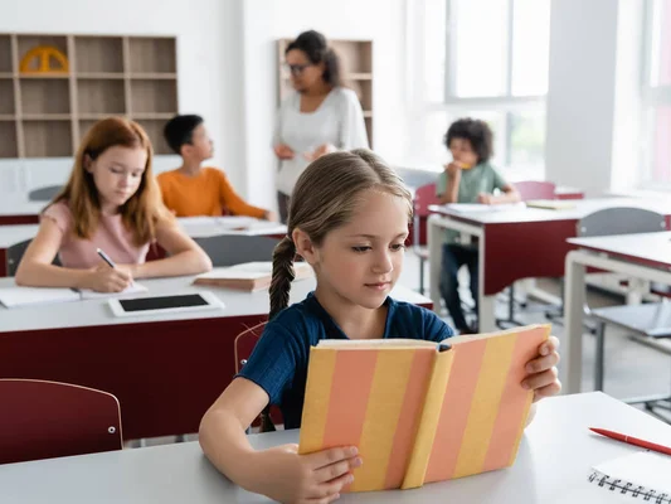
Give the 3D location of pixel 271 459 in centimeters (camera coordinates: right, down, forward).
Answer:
(-7, 23, 87)

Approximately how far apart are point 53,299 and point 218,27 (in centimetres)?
564

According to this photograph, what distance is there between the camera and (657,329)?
2.49m

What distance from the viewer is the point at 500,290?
3.30m

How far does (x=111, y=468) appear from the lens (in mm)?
991

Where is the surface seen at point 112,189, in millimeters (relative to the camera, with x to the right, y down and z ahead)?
(-643, -180, 2247)

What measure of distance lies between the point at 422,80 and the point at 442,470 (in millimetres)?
6888

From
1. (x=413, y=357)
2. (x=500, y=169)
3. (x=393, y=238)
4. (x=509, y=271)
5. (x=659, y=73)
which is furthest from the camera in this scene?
(x=500, y=169)

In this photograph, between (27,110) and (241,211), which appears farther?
(27,110)

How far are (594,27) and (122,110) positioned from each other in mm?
4164

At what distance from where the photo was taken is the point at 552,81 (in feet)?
16.6

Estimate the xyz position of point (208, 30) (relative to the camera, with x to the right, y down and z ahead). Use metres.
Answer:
(-1.16, -2.01, 7.10)

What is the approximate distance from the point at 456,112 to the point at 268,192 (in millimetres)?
1864

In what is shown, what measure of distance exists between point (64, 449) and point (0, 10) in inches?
252

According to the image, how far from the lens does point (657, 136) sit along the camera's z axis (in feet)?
15.1

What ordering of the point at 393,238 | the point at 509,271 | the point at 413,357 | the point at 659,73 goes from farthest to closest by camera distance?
the point at 659,73, the point at 509,271, the point at 393,238, the point at 413,357

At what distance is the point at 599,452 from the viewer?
3.41 ft

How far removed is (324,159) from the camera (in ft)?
3.82

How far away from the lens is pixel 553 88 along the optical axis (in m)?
5.04

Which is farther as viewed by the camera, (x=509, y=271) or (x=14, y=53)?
(x=14, y=53)

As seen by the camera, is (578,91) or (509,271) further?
(578,91)

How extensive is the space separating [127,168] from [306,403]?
1.56m

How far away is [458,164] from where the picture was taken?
4.05 meters
